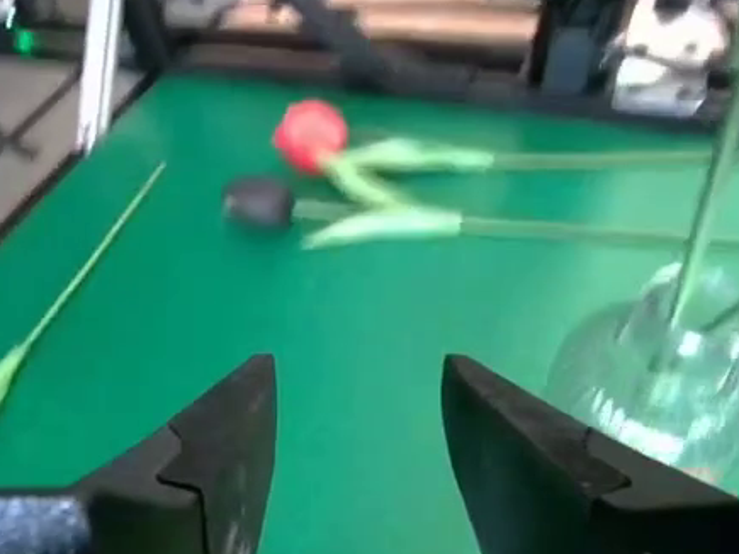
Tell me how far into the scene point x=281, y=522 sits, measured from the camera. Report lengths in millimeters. It's 248mm away.
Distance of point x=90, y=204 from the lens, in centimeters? Somewhere near 40.2cm.
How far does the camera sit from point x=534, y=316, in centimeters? Maybe 30.9cm.
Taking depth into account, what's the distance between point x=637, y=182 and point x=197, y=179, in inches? Estimated: 11.9in.
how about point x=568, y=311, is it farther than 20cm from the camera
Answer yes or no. yes
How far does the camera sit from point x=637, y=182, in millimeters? Somewhere near 366mm.
